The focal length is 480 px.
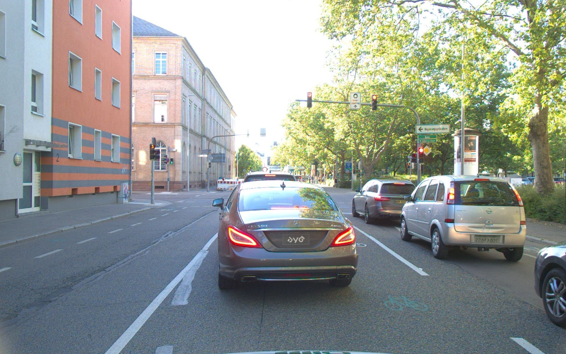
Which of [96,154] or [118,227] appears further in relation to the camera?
[96,154]

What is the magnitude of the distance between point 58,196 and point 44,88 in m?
3.87

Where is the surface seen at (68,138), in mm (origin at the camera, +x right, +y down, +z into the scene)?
(-8783, -1364, 19042)

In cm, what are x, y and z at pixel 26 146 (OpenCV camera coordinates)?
(-879, -88, 1599)

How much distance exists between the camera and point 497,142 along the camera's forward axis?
4850 centimetres

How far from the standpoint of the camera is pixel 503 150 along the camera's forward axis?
177ft

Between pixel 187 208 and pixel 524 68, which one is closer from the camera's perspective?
pixel 524 68

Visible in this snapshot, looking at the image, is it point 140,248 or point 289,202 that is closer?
point 289,202

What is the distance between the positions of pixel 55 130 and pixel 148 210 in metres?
5.80

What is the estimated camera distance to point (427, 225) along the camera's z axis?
33.5ft

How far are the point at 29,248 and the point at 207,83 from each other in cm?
4997

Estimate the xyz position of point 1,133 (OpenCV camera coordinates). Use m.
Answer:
(-8.80, -1.18, 14.61)

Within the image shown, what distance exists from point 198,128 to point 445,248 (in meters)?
47.0

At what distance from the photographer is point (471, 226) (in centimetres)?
896

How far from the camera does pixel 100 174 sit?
2253cm

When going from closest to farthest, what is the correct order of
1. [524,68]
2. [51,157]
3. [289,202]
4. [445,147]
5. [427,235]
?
[289,202] → [427,235] → [524,68] → [51,157] → [445,147]

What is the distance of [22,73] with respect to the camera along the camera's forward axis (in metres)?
15.6

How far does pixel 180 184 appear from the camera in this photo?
44.0 m

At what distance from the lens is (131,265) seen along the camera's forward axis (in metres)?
8.52

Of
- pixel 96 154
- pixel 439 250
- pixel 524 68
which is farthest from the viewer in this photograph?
pixel 96 154

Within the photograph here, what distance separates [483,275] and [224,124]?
7147 cm

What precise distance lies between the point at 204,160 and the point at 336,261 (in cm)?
5207

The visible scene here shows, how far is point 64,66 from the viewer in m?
18.7
